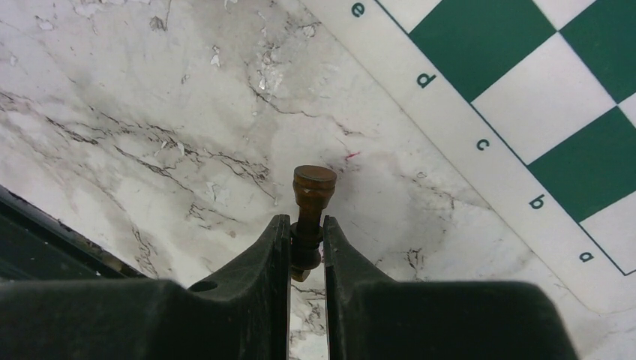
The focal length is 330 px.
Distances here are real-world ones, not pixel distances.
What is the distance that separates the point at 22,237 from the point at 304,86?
0.225m

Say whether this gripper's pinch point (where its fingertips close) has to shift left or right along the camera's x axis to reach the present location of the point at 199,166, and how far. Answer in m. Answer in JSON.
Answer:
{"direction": "left", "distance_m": 0.057}

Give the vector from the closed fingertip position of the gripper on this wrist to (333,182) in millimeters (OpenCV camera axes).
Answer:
(11, -19, -16)

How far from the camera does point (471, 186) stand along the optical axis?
0.146m

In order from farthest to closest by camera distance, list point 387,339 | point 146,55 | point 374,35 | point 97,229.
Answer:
point 97,229 > point 146,55 > point 374,35 > point 387,339

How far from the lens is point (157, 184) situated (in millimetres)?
179

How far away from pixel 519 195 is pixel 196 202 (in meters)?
0.160

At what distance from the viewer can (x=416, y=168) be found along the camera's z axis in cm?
14.8

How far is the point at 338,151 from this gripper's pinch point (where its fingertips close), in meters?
0.036

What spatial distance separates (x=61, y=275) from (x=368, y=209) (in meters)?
0.222

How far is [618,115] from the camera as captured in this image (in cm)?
12.3

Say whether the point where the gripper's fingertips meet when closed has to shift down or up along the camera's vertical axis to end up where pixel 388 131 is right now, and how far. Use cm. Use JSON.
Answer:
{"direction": "up", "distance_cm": 4.1}

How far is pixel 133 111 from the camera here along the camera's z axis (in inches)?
6.40

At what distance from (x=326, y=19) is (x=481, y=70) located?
64mm

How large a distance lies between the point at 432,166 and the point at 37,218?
0.808 ft

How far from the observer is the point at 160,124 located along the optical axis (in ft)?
0.534

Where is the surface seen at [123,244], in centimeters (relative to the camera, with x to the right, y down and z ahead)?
(-12.3, 3.9, 20.3)

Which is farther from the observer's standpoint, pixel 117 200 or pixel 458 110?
pixel 117 200

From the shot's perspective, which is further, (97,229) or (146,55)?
(97,229)

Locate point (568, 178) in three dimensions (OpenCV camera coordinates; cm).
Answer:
(10.5, -0.2, 13.6)

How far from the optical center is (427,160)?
14.5 cm

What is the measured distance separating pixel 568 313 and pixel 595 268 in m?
0.031

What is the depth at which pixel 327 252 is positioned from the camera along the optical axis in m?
0.103

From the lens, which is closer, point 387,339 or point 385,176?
point 387,339

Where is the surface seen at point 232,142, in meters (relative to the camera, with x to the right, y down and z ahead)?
(-0.043, -0.019, 0.160)

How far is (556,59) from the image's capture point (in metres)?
0.119

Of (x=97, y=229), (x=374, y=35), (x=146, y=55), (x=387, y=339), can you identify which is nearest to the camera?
(x=387, y=339)
